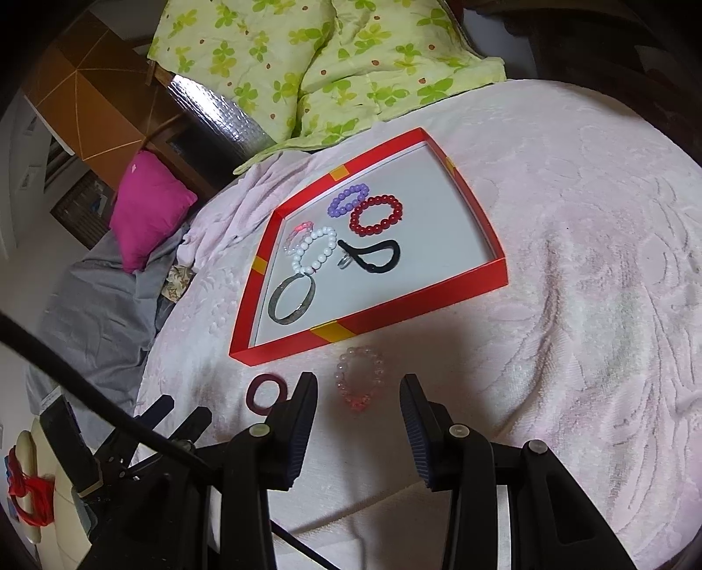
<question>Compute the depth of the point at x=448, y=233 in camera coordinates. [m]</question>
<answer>Depth: 0.217 meters.</answer>
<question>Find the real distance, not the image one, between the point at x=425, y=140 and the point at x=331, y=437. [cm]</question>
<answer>That's roughly 36.8 centimeters.</answer>
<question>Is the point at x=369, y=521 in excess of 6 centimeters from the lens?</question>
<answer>Yep</answer>
